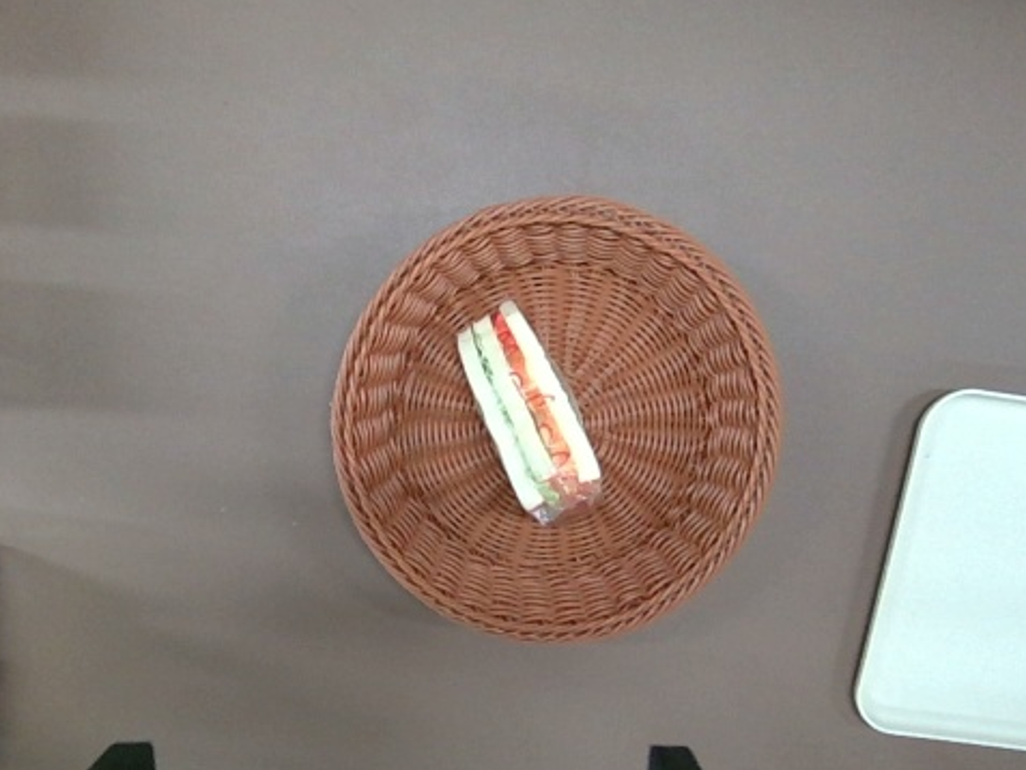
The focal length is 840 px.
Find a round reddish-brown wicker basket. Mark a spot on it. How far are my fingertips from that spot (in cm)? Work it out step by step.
Where the fingertips would meet: pixel (408, 758), depth ~ 16.3 cm
Round reddish-brown wicker basket: pixel (648, 328), depth ~ 57.3 cm
Forward = object depth - fingertip depth = 57.3 - 16.3 = 41.0 cm
Right of the fingertips ~ 13.4 cm
Down from the fingertips ~ -16.4 cm
Distance = sqrt(forward**2 + right**2 + down**2) = sqrt(41.0**2 + 13.4**2 + (-16.4)**2) = 46.1 cm
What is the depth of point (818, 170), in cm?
56.6
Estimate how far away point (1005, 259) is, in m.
0.577
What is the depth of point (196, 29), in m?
0.552
